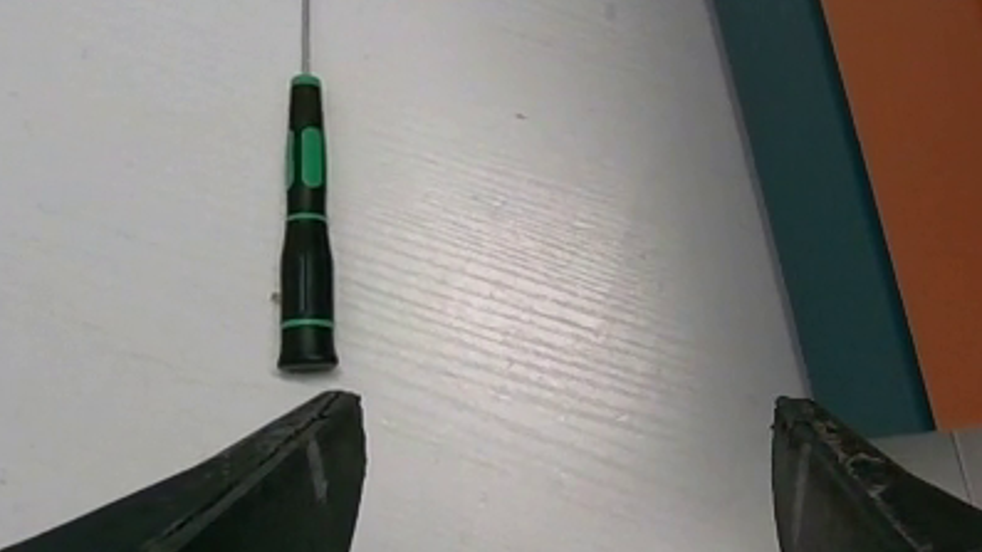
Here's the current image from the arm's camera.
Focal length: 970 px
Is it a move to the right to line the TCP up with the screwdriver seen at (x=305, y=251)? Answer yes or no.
no
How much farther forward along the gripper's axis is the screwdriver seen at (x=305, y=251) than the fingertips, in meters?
0.125
